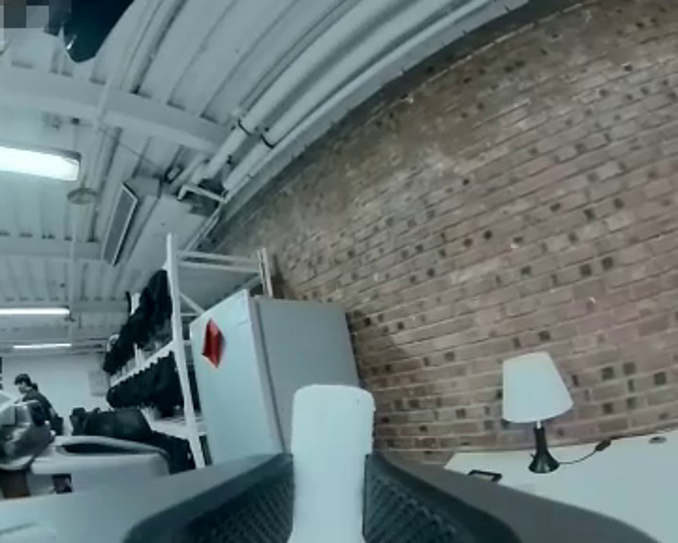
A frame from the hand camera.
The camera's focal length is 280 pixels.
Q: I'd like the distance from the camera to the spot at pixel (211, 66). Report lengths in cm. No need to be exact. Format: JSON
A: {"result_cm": 139}
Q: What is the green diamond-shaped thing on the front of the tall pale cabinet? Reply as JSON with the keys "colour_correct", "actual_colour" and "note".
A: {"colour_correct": false, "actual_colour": "red", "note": "The diamond-like shape on the cabinet is red, not green."}
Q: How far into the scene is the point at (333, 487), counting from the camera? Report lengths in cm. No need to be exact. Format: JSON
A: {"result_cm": 9}
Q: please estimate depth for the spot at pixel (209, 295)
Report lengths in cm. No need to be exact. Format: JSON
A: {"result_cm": 190}
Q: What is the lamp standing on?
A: The lamp is standing on a white table-like surface next to the brick wall.
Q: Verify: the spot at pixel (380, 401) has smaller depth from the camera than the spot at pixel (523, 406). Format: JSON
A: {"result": false}
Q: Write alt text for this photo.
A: A tilted wide-angle view from a gripper holding a white object in a workshop-like room with a brick wall, shelving and strip lights.
